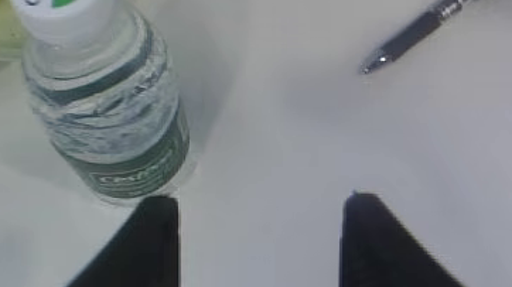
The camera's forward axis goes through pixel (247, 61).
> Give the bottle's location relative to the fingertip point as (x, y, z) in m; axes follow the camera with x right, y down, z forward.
(-0.055, -0.031, 0.125)
